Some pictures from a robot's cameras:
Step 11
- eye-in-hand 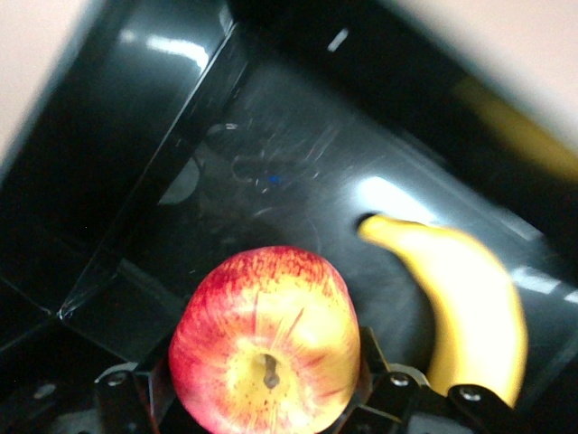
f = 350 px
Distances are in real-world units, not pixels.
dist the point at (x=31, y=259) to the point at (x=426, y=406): 17 cm
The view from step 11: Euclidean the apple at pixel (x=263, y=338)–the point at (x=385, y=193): 14 cm
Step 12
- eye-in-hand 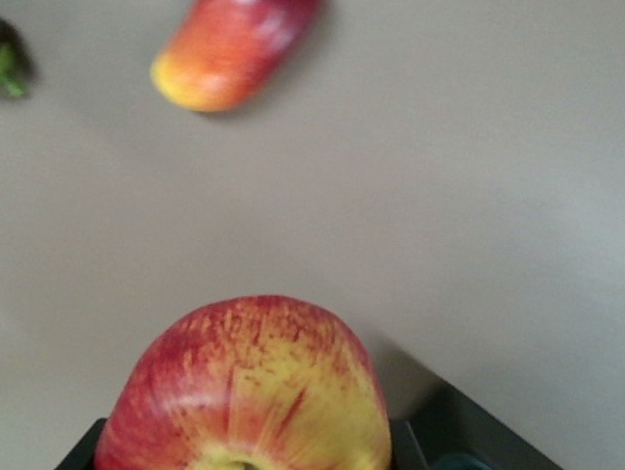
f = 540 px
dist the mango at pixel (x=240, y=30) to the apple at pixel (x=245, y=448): 27 cm
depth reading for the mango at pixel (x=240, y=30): 32 cm
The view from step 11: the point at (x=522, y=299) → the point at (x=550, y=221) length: 7 cm
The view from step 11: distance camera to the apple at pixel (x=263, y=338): 11 cm
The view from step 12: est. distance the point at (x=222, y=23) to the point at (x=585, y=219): 28 cm
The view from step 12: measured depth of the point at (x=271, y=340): 12 cm
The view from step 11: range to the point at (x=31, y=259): 16 cm
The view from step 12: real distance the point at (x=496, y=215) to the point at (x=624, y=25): 14 cm
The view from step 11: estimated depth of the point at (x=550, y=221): 19 cm
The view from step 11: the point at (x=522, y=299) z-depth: 23 cm
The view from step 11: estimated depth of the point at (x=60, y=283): 20 cm
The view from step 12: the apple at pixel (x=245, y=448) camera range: 11 cm
